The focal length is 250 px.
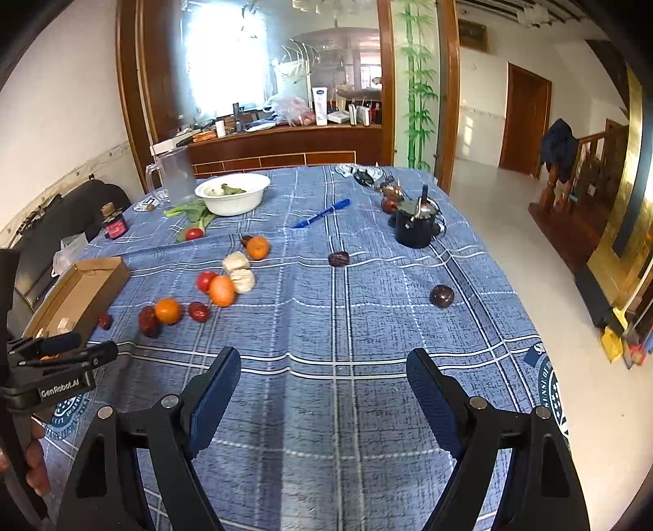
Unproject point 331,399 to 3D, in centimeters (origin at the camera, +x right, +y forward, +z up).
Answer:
(0.8, 19.4, -9.8)

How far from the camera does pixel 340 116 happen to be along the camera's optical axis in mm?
860

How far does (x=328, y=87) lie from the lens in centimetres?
85.0

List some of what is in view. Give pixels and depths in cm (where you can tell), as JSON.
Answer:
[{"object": "blue pen", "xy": [323, 213], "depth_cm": 42.6}, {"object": "black mug", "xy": [416, 222], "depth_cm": 31.3}, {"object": "tray", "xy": [82, 294]}]

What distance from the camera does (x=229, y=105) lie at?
100.8cm

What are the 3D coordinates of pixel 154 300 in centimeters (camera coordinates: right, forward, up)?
(-23.4, 29.3, -2.5)

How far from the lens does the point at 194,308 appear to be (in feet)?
0.86

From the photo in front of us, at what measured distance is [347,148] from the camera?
0.88m

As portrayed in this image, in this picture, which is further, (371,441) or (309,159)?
(309,159)

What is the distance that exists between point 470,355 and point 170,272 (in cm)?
40.8

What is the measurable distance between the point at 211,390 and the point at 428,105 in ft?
3.83

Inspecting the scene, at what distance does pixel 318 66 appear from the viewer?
2.576 ft

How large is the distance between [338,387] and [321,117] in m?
0.97

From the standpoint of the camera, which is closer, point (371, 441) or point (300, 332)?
point (371, 441)

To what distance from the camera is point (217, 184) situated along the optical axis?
482mm

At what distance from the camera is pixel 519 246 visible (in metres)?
1.61

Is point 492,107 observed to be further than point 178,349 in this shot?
Yes

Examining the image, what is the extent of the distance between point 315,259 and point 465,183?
310.4 centimetres
